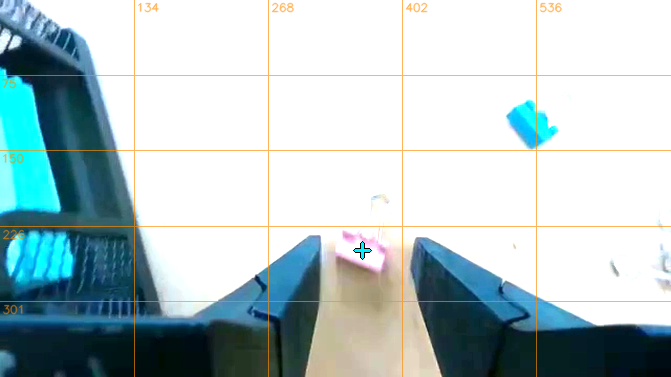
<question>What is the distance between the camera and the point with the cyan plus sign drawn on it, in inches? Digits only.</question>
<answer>4.4</answer>
